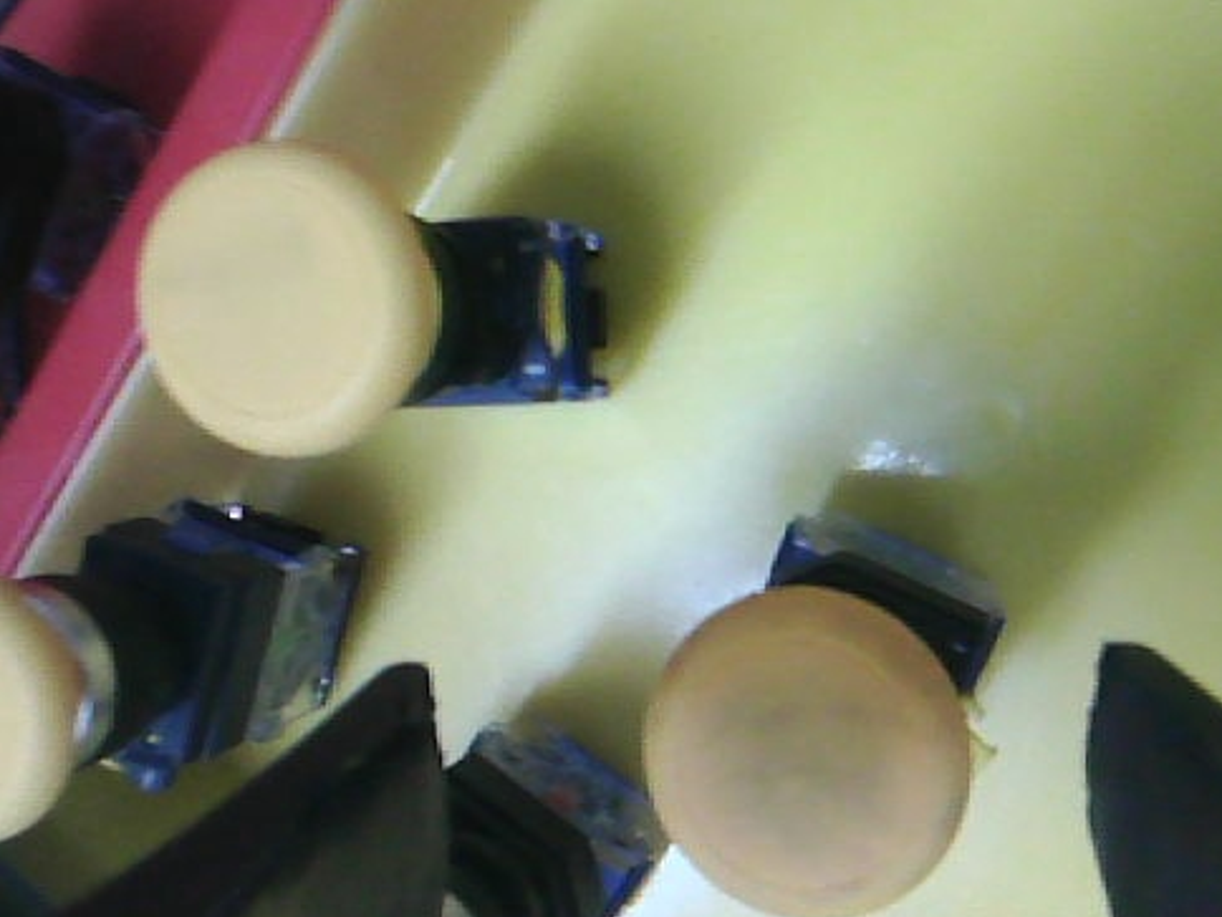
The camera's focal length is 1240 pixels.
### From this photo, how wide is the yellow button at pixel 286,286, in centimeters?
roughly 3.8 cm

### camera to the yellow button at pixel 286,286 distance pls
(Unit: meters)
Looks like 0.153 m.

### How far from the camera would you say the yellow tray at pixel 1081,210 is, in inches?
8.2 in from the camera.

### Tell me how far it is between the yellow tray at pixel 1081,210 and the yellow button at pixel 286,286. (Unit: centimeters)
Best guess: 12.6 cm.

